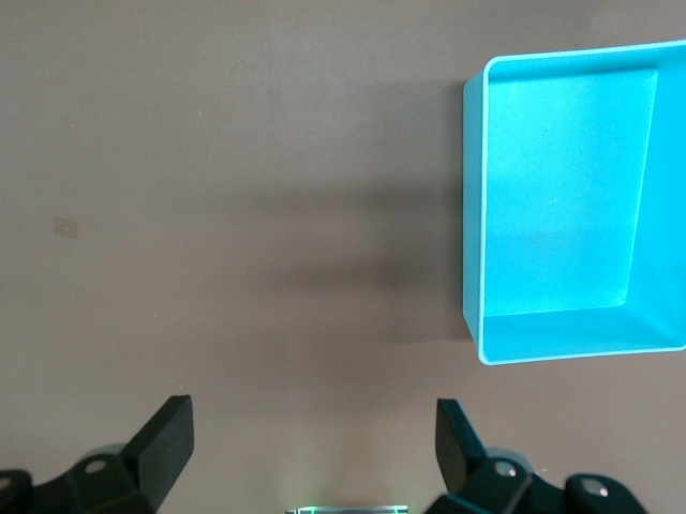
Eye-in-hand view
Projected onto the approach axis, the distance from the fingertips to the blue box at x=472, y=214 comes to 31.7 centimetres.
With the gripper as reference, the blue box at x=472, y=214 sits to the right.
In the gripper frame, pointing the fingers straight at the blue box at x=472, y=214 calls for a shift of 15.8 centimetres right and 7.4 centimetres up.
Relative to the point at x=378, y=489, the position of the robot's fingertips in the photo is higher.
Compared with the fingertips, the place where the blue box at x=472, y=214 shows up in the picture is higher.
